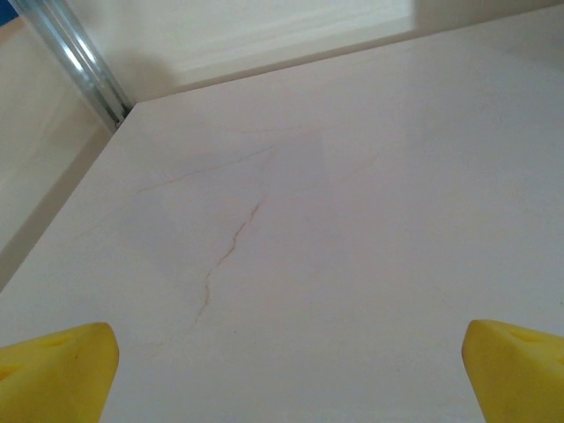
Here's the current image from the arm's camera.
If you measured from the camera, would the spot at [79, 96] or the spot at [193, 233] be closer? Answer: The spot at [193, 233].
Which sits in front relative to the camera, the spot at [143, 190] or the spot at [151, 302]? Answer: The spot at [151, 302].
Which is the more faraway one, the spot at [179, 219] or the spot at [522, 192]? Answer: The spot at [179, 219].
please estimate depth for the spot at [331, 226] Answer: 22.1 cm.
